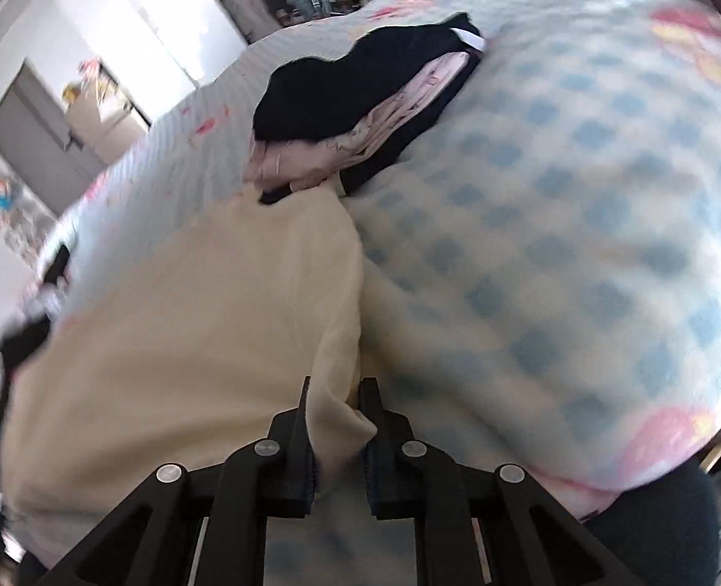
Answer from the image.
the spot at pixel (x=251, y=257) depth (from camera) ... 190 mm
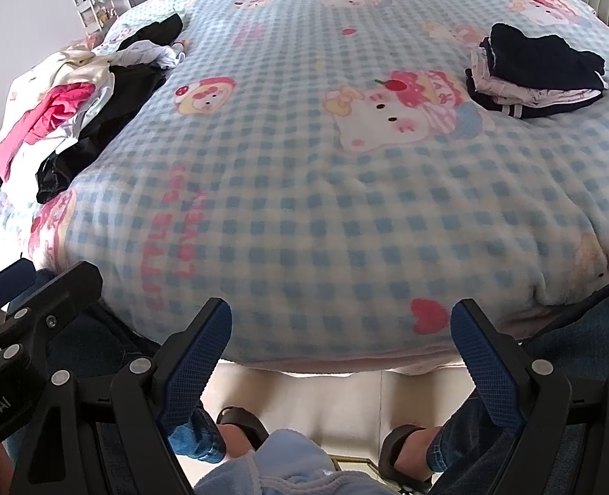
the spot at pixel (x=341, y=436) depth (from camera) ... 567 mm
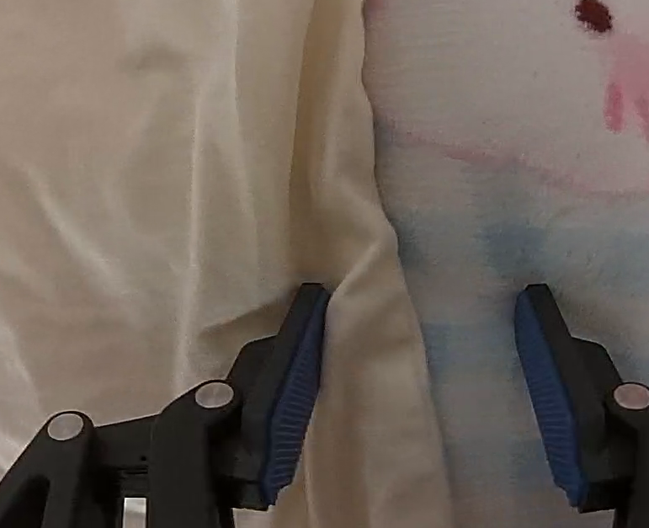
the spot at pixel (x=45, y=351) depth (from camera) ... 153 mm
